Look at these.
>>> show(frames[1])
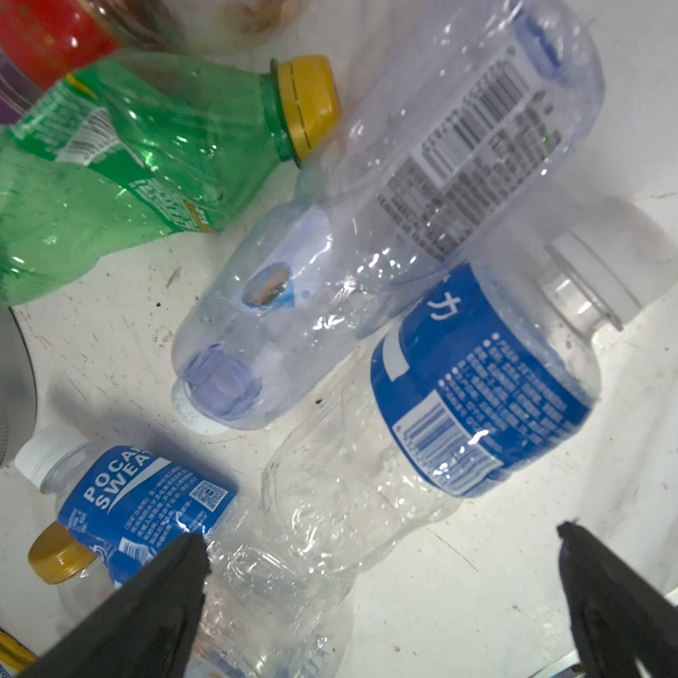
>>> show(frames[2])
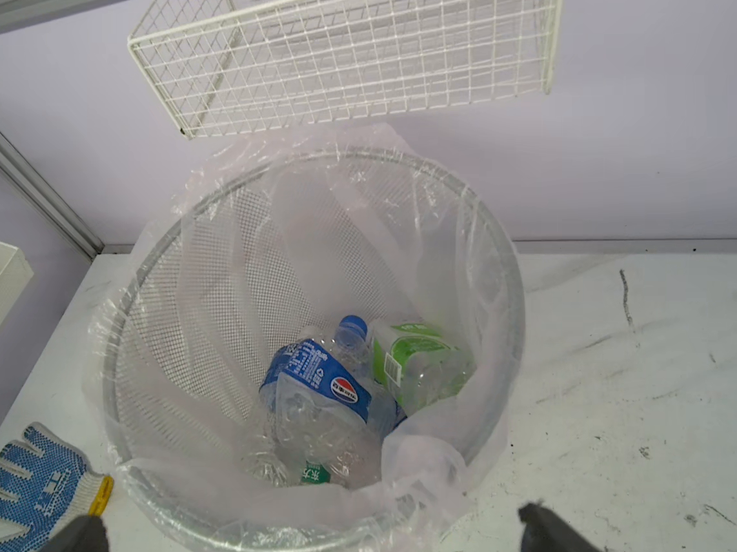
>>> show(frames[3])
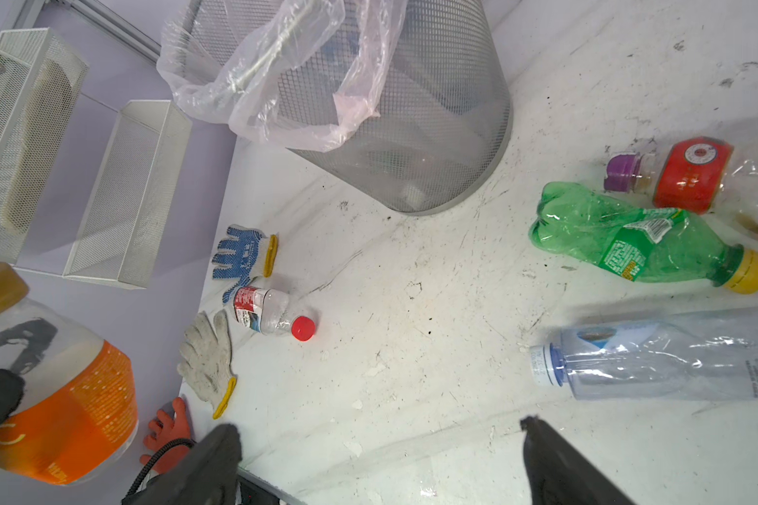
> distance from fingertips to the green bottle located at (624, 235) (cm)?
About 28.1 cm
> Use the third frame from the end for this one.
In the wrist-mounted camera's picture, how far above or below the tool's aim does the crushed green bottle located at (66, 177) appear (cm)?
Up by 7.2 cm
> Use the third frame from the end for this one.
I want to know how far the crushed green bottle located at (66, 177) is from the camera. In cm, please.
About 13.0 cm
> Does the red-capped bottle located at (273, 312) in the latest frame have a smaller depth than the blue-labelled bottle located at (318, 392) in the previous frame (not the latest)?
No
